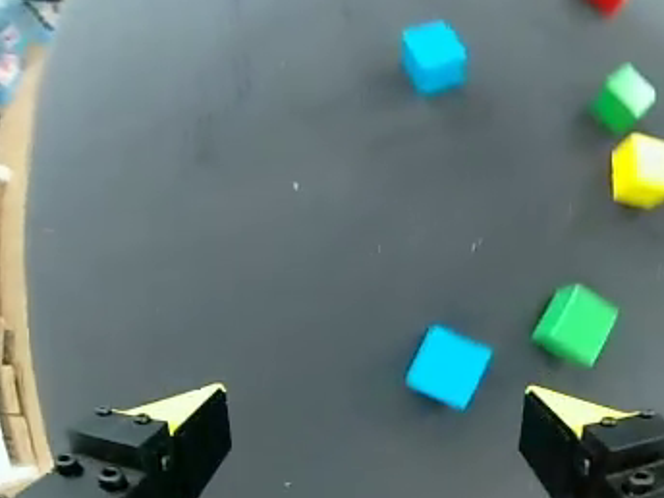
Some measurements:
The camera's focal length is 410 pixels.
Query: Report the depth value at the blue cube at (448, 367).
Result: 7 inches
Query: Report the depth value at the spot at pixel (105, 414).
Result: 3 inches
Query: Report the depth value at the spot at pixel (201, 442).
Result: 4 inches
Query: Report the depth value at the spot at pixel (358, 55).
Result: 10 inches
